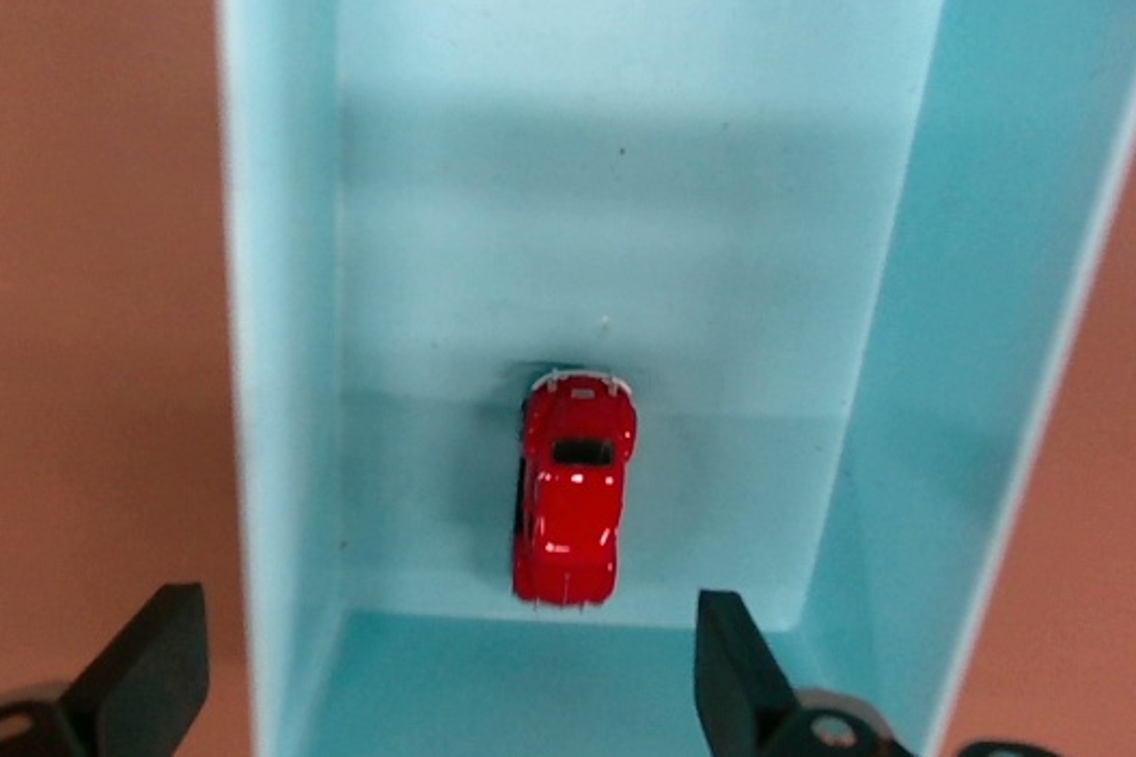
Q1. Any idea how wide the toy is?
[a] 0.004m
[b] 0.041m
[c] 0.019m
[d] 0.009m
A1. b

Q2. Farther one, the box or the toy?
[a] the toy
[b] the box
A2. a

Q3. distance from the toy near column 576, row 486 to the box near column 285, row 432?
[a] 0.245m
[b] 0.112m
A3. b

